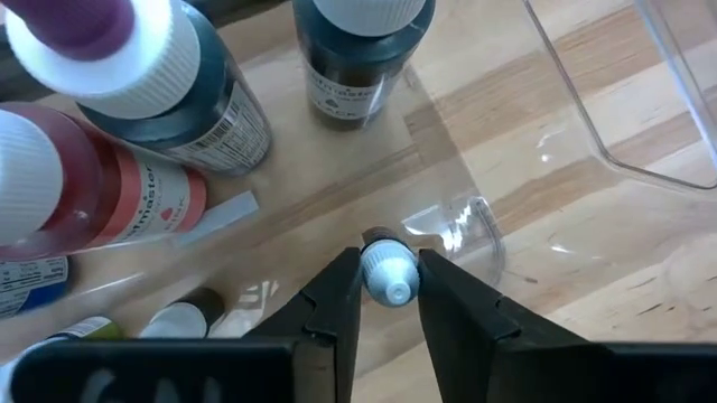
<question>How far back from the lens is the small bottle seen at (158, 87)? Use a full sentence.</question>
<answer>The small bottle seen at (158, 87) sits 6.8 cm from the camera.</answer>
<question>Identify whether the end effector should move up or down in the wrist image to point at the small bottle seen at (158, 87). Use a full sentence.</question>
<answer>Aiming the end effector at the small bottle seen at (158, 87) requires, in the camera image, a move up.</answer>
